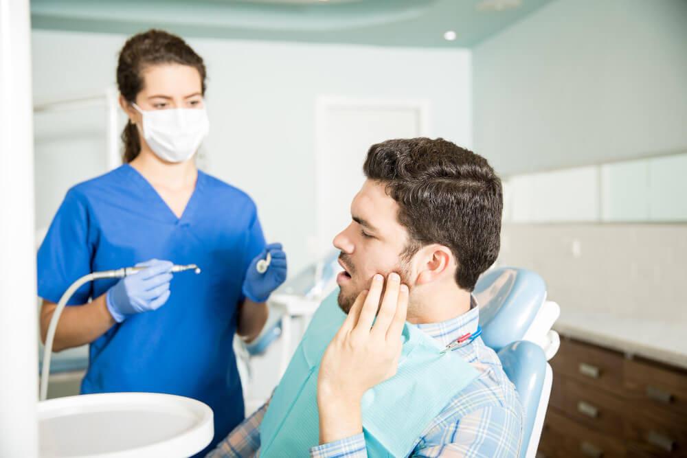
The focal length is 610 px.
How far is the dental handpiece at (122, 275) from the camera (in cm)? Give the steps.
Endpoints: (38, 396), (198, 266)
Actual size ~ 39.2 cm
Size in the image = sqrt((198 - 38)**2 + (396 - 266)**2) = 206 px
Depth = focal length * actual size / size in the image = 610 * 39.2 / 206 = 116.1 cm
